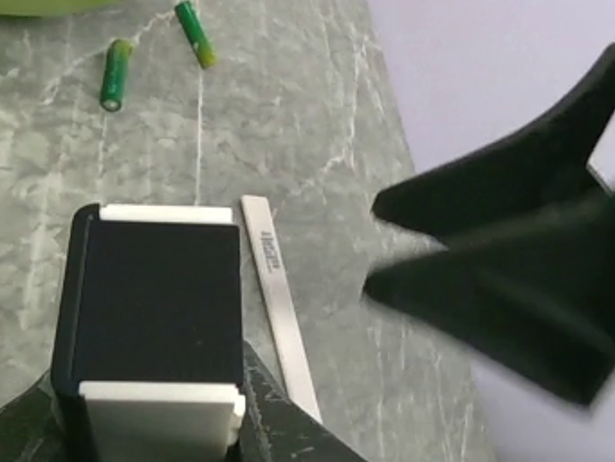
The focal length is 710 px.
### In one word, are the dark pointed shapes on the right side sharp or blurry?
Blurry

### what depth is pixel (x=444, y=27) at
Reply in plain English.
Its depth is about 84.0 cm.

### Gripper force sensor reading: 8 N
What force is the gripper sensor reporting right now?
The gripper force sensor reads 8 N.

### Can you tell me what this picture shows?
A black and white boxy object is in the foreground over a grey marbled surface, with two green batteries, a flat silvery strip and dark gripper fingers also in view.

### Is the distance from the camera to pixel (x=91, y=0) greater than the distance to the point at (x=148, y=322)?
yes

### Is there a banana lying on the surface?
No, there is no banana in view.

